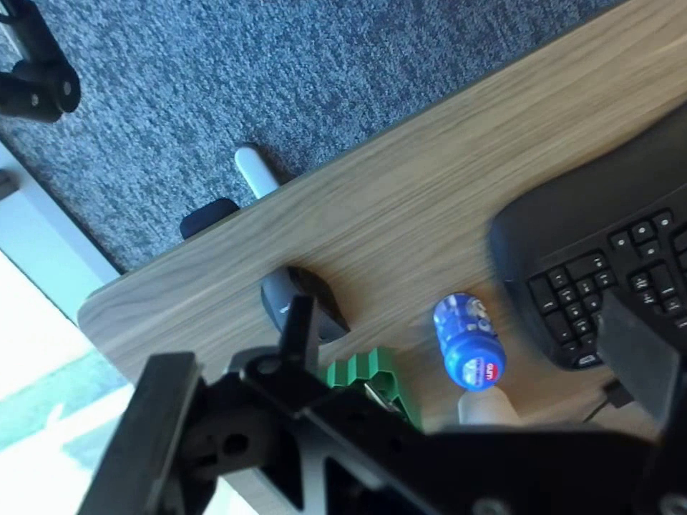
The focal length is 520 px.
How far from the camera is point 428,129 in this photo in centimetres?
48.1

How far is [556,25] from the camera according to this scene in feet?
3.599

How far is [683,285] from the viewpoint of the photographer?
0.491 m

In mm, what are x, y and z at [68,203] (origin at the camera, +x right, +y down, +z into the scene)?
(-668, -132, 1310)

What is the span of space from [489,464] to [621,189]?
470 millimetres

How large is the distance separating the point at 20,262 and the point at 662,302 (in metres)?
1.426

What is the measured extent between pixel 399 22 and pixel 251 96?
0.362 m

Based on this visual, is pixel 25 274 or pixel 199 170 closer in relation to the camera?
pixel 199 170

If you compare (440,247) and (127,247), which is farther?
(127,247)

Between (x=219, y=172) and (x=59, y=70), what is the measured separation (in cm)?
94.2

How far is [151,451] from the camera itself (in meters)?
0.089

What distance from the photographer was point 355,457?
0.083m

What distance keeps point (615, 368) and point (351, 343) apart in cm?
44.7

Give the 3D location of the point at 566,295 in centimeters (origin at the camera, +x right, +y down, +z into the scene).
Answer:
(21.8, 3.7, 50.5)

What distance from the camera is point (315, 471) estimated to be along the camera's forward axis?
0.322ft

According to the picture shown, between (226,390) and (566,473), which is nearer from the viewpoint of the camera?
(566,473)

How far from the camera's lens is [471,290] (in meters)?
0.551

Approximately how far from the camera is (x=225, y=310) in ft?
1.883

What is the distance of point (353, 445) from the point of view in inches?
3.28

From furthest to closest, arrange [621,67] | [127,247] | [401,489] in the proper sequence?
[127,247], [621,67], [401,489]

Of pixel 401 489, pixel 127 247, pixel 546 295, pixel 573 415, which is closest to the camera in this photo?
pixel 401 489

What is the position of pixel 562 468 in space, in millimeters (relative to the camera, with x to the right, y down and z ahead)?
(36, 35, 85)

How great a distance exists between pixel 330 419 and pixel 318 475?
16mm
